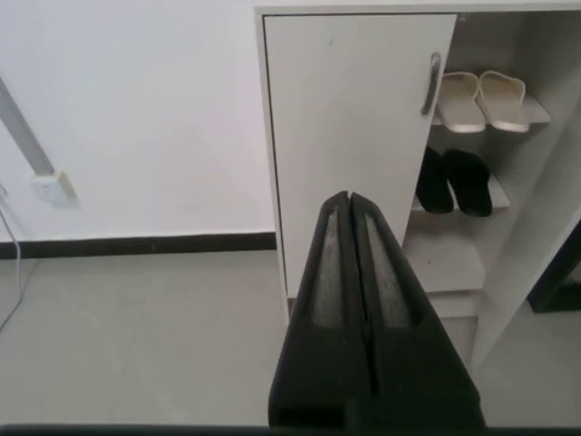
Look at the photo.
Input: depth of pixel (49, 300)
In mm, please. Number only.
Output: 1053
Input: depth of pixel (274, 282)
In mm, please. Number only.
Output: 1055
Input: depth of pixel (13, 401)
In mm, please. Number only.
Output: 889
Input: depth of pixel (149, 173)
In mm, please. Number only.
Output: 950
